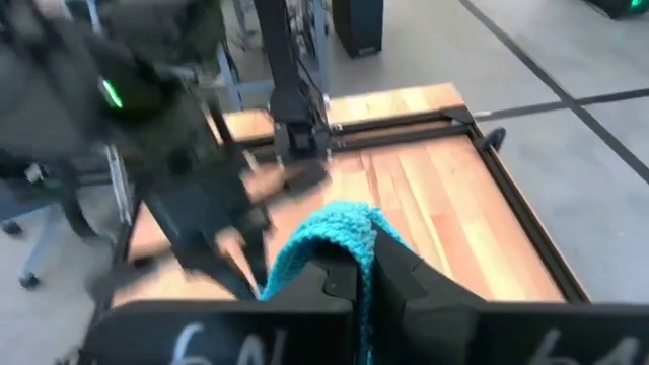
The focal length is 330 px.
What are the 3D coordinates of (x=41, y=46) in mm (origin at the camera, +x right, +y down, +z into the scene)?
(-149, -71, 173)

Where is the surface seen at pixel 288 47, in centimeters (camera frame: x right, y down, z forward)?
(-5.4, -21.1, 52.0)

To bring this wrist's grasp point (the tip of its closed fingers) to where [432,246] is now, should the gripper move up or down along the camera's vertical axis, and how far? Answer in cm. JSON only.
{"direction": "down", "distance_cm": 9.4}

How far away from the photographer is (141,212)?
676 millimetres

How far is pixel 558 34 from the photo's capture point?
2429 mm

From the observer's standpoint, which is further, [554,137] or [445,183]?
[554,137]

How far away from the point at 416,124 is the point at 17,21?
688 millimetres

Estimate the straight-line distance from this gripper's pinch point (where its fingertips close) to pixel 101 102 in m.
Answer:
0.159

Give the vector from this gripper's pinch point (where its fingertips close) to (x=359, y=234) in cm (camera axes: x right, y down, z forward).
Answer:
(-0.1, -0.4, -2.0)

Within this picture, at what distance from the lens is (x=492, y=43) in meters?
2.436

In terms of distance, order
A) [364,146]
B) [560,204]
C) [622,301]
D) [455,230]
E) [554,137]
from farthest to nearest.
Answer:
[554,137]
[560,204]
[622,301]
[364,146]
[455,230]

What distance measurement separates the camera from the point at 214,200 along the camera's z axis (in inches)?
9.43

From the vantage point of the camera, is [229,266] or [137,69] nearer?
[137,69]

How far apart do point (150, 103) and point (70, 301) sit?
168.3cm

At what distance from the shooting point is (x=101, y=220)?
5.496ft

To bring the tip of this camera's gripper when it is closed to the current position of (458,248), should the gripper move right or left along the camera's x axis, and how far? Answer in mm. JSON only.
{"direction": "right", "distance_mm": 218}

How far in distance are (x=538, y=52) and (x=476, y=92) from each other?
702 millimetres

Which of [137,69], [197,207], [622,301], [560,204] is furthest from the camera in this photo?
[560,204]

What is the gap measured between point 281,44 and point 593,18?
3124mm

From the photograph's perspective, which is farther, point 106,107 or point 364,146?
point 364,146

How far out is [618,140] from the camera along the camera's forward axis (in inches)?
67.04

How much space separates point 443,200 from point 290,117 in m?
0.327

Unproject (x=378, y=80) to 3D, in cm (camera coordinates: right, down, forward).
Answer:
(37.5, -67.5, 222.3)

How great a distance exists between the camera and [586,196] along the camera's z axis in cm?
150.2

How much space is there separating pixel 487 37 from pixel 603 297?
200.5 centimetres

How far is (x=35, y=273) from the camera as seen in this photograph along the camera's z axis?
154.8cm

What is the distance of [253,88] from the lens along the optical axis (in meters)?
1.754
